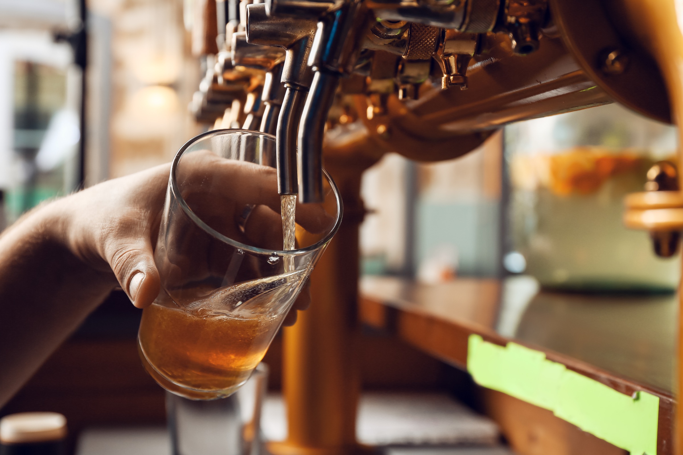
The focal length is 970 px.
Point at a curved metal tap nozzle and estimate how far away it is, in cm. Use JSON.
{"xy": [314, 135], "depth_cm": 41.9}
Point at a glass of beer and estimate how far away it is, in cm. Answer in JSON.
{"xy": [228, 262], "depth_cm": 50.8}
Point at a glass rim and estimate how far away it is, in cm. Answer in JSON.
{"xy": [227, 239], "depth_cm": 48.7}
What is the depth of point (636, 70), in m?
0.427
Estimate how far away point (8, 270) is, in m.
0.692
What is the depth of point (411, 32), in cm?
47.9
